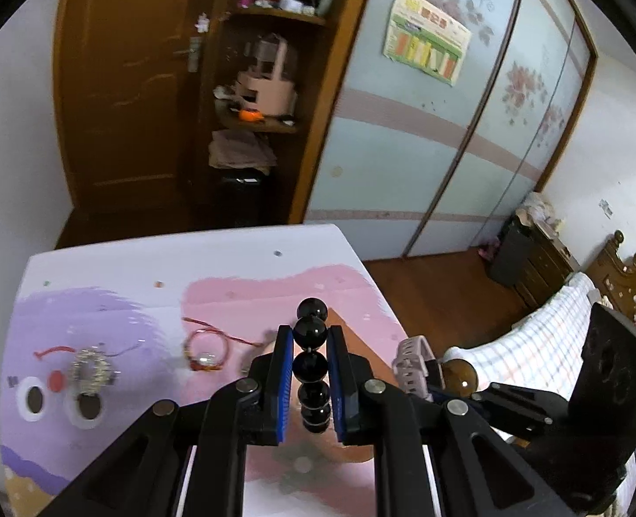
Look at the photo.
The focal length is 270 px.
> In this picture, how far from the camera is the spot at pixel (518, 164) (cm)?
The depth is 143.7 centimeters.
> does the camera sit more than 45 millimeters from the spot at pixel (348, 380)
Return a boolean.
True
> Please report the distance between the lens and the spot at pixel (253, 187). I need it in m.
It's roughly 1.207 meters from the lens.
